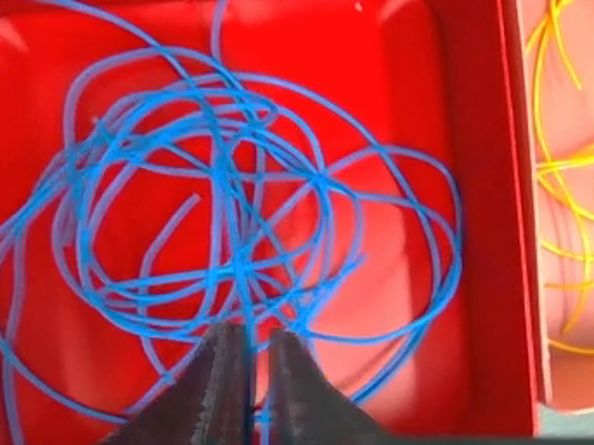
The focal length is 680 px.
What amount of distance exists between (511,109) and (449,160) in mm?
54

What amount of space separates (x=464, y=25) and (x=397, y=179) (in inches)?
2.41

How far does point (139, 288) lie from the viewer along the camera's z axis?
25.8 centimetres

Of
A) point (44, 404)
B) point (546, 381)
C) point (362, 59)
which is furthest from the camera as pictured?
point (362, 59)

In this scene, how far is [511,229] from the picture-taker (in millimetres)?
230

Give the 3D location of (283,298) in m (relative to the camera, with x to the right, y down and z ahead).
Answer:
(-0.005, 0.030, 0.262)

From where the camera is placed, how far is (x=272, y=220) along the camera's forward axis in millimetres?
266

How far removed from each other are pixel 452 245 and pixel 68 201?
0.483ft

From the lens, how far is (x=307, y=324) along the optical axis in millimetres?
266

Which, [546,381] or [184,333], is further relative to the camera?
[184,333]

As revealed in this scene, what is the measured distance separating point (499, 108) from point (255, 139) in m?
0.088

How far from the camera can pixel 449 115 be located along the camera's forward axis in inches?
10.71

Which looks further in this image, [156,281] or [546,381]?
[156,281]

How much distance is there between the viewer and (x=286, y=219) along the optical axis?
0.267 metres

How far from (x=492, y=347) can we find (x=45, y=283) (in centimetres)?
16.9

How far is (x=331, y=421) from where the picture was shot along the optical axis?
0.294 ft

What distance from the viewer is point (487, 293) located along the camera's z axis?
25.1cm

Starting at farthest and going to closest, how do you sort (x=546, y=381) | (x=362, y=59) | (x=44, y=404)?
(x=362, y=59) → (x=44, y=404) → (x=546, y=381)

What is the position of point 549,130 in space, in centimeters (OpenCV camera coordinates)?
(10.3, -3.7, 28.2)

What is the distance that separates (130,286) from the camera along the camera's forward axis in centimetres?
25.5

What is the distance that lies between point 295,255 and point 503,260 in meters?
0.077

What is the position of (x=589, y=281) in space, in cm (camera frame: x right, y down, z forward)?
(12.0, 2.4, 28.3)

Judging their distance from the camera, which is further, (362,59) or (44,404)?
(362,59)
